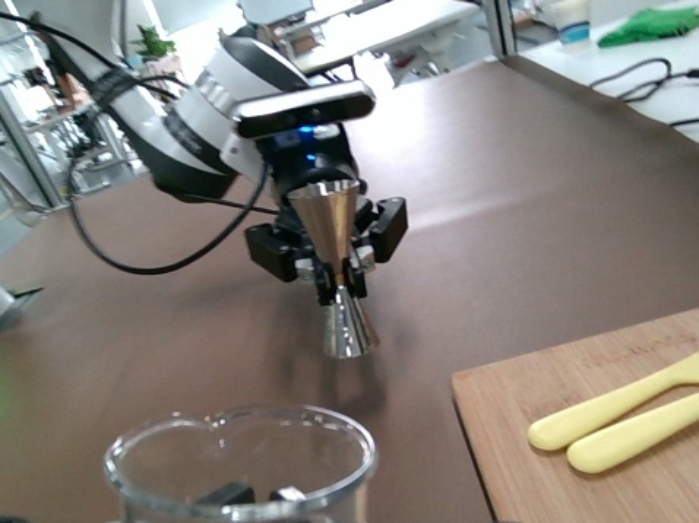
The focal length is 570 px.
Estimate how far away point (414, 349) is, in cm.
46.5
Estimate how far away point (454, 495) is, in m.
0.334
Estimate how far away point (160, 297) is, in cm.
73.8
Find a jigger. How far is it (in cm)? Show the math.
Location: (323, 205)
Edges: (322, 181), (345, 356)
Size in pixels = √((345 - 322)² + (356 - 181)²) = 177 px
Physical size ≈ 11.4 cm
Depth = focal length · physical size / size in pixels = 570 · 11.4 / 177 = 36.7 cm
